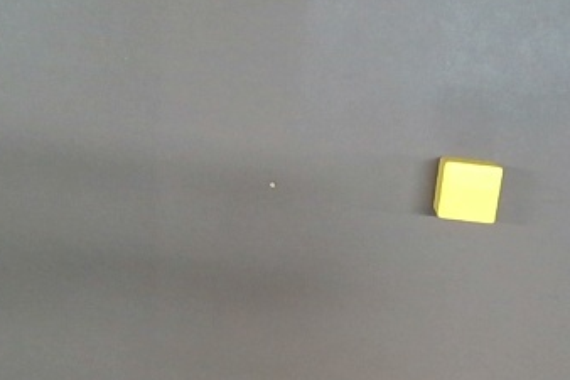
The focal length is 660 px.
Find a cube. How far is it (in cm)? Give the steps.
Position in the image: (467, 190)
Opposite edges: (433, 186), (500, 195)
Size in the image = sqrt((500 - 433)^2 + (195 - 186)^2) = 68 px
Physical size ≈ 5.7 cm
Depth = focal length * physical size / size in the image = 660 * 5.7 / 68 = 55.3 cm
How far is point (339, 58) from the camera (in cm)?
57.9
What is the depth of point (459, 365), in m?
0.645
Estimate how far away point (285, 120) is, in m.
0.595
